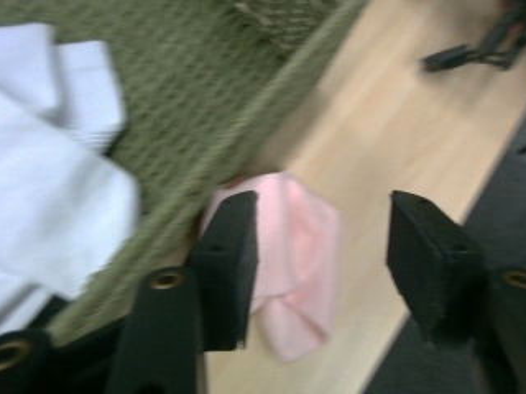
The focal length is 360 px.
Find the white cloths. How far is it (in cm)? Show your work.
Location: (25, 187)
Endpoints: (39, 23), (39, 312)
Apparent span = 312 − 23 = 289 px
True span ≈ 17.9 cm
Distance = focal length × true span ÷ apparent span = 360 × 17.9 ÷ 289 = 22.3 cm
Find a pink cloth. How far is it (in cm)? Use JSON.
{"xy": [303, 247], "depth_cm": 27.7}
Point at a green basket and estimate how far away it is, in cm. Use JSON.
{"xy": [212, 123], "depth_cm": 26.6}
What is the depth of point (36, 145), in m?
0.206
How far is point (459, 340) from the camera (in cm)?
7.6
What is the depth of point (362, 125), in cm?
30.7
